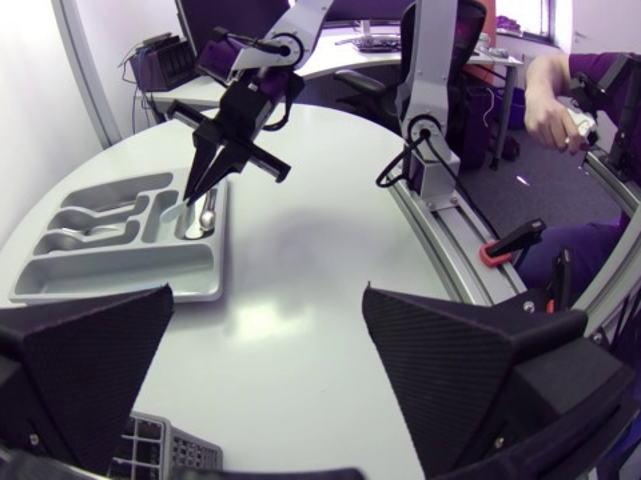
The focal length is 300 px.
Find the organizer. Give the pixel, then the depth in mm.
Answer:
[106,279], 367 mm

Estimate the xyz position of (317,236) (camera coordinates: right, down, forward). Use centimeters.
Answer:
(-0.4, -0.5, 41.8)

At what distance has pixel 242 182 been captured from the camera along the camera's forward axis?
1.716 ft

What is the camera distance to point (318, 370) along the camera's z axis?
0.288 metres

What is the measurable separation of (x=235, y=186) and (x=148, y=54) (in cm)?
96.6

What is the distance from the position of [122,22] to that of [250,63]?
4.956ft

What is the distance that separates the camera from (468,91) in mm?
1306

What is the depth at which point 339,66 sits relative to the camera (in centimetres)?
107.8

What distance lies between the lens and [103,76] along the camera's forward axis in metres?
0.954

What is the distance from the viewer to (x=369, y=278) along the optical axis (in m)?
0.366

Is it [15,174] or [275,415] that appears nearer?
[275,415]

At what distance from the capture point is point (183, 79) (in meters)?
1.099

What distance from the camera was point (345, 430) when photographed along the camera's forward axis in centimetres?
24.2

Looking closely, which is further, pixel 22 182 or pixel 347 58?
pixel 347 58

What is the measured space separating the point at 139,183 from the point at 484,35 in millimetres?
2031

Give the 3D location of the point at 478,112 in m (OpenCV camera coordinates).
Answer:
(0.899, -0.661, 1.394)

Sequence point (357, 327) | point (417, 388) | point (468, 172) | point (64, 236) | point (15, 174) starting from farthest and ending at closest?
point (468, 172) > point (15, 174) > point (64, 236) > point (357, 327) > point (417, 388)

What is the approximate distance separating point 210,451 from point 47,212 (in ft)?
2.270
